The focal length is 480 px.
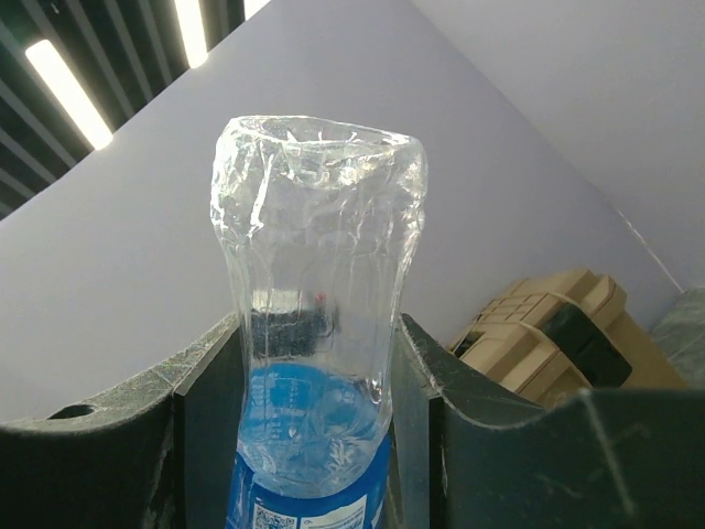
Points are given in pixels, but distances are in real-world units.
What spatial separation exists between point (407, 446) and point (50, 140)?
327.7 centimetres

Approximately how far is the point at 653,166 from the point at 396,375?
759mm

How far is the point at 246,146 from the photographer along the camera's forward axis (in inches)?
4.59

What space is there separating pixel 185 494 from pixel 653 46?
715mm

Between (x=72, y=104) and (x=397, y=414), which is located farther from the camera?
(x=72, y=104)

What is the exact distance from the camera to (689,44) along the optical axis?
0.555 m

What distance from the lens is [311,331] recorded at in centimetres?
11.5

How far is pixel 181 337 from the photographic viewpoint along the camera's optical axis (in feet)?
2.454

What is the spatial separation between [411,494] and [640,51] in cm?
69.5

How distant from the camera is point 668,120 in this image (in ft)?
2.119

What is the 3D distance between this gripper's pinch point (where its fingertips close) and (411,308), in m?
0.656

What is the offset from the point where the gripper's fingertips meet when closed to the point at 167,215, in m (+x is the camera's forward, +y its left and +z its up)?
(0.621, 0.292, 0.098)

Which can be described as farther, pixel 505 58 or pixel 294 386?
pixel 505 58

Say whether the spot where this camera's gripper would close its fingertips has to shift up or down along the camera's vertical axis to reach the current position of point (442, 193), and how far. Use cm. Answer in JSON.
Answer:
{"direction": "up", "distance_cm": 14.0}

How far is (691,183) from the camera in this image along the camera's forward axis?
686 millimetres

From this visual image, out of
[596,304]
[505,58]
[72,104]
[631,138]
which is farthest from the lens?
[72,104]

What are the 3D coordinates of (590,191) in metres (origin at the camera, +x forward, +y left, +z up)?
(0.857, -0.425, 0.131)

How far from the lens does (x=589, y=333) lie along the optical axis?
554mm

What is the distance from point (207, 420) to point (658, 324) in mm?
887

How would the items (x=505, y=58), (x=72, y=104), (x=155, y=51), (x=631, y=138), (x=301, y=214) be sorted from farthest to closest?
(x=155, y=51) → (x=72, y=104) → (x=505, y=58) → (x=631, y=138) → (x=301, y=214)

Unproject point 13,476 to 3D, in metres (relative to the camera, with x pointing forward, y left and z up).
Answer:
(0.044, 0.032, -0.020)

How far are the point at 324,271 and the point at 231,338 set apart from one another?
30 millimetres

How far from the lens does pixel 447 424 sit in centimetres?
6.9

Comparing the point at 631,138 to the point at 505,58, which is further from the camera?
the point at 505,58

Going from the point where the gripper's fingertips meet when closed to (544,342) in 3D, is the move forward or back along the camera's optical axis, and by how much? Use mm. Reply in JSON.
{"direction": "forward", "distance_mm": 410}

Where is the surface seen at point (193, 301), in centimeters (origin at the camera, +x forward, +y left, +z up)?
(75.7, 25.5, -5.9)

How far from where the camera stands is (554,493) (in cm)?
4.3
